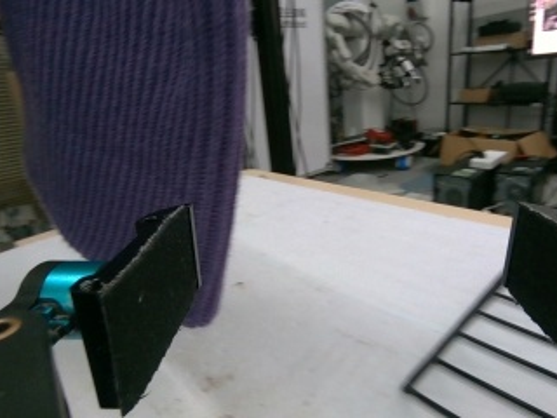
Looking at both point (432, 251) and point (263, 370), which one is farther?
point (432, 251)

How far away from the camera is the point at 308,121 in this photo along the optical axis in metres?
2.374

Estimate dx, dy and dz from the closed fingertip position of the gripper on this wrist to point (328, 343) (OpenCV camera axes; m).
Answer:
(0.017, 0.087, 0.152)

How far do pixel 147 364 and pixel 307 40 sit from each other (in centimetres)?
239.9

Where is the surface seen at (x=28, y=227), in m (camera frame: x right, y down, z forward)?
(-1.379, 0.102, 2.212)

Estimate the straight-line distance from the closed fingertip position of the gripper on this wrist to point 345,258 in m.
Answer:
0.273

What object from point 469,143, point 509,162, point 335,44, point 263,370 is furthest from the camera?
point 335,44

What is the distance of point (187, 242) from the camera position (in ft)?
0.308

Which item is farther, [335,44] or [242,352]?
[335,44]

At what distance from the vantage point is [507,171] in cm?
149.9

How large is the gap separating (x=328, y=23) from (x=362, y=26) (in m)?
0.342

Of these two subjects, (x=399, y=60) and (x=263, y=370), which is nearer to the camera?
(x=263, y=370)

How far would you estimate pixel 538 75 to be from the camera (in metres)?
2.560

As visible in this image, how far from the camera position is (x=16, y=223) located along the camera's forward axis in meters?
2.290

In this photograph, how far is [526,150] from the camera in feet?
7.105

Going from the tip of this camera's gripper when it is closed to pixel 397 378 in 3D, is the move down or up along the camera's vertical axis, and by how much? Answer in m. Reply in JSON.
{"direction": "down", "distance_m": 0.096}

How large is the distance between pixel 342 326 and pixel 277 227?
20.7 centimetres

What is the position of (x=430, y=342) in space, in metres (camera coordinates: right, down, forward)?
(0.105, 0.092, 0.251)

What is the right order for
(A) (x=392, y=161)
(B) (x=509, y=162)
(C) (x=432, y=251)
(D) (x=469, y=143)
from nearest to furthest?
(C) (x=432, y=251)
(B) (x=509, y=162)
(D) (x=469, y=143)
(A) (x=392, y=161)

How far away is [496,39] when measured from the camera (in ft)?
8.448

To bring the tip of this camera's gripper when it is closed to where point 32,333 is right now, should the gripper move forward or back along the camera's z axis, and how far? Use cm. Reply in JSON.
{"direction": "back", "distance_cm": 5.3}

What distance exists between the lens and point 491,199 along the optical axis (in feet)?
5.099

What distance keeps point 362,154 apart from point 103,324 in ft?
9.777

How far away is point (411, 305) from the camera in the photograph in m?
0.291

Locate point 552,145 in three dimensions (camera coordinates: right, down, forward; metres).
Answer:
(1.779, -0.413, 2.289)

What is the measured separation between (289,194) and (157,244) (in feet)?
1.670

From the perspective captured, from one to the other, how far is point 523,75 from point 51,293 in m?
3.333
